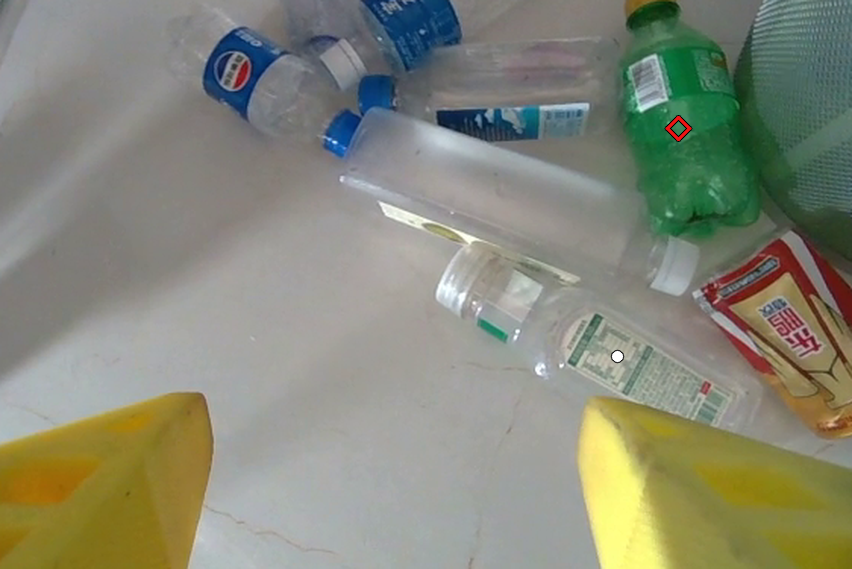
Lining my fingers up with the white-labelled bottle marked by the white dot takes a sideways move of 109 mm right.
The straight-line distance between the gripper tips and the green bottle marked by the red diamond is 292 mm.
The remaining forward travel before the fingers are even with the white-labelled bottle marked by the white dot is 158 mm.
